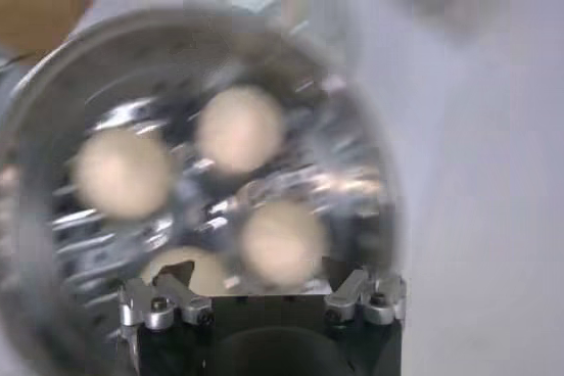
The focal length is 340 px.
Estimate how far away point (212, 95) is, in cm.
33.2
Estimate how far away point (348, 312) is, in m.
0.147
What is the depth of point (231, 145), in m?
0.298
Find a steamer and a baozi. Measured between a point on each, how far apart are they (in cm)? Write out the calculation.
Steamer: at (14, 174), depth ≈ 23.2 cm
Baozi: at (240, 128), depth ≈ 29.5 cm
Offset across the image ≈ 16.1 cm
Depth offset = 29.5 - 23.2 = 6.3 cm
Straight-line distance = √(offset across the image² + depth offset²) = √(16.1² + 6.3²) = 17.3 cm
